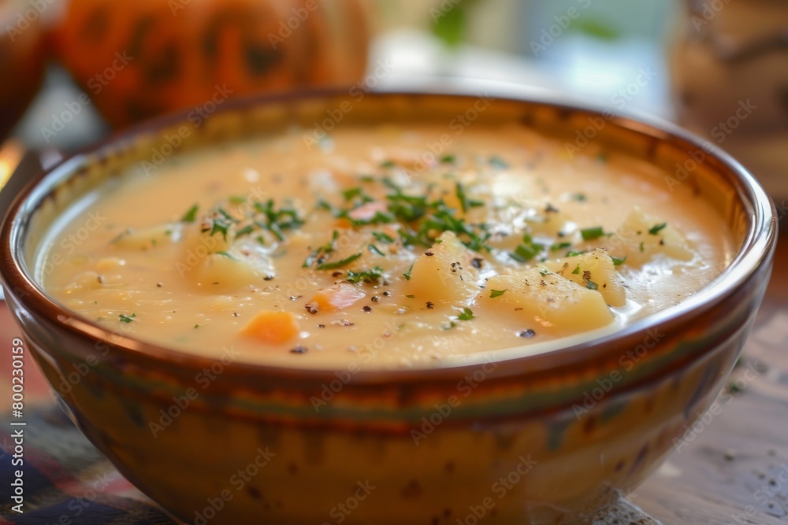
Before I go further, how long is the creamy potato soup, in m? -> 0.144 metres
